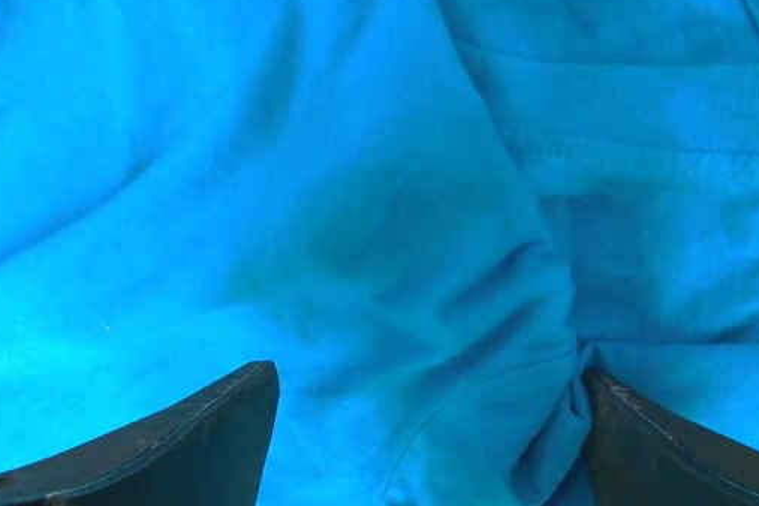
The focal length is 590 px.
Distance from the fingertips to the blue cloth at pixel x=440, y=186: 4.9 centimetres.
